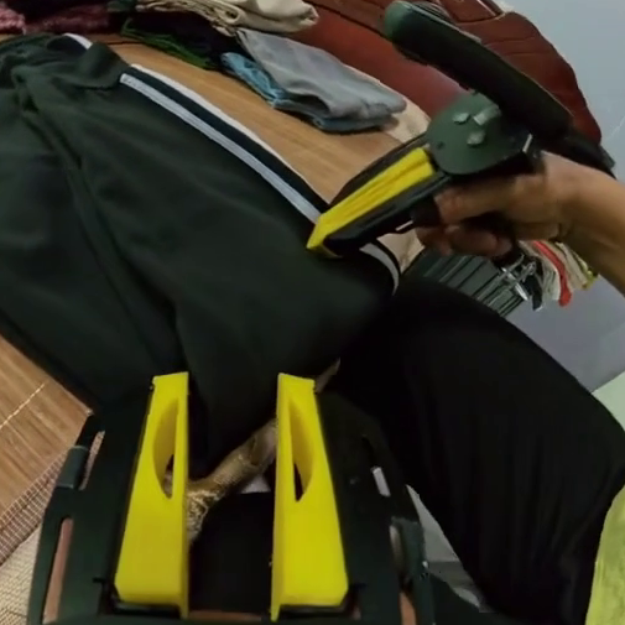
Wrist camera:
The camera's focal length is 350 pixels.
What's the z-distance of the point at (9, 619) from the camera in cm?
Answer:
7.7cm.
Camera distance of the point at (95, 250) in cm?
Answer:
21.0cm.
Guess how far the point at (245, 204) is from the lens. [cm]
Answer:
30.7cm.
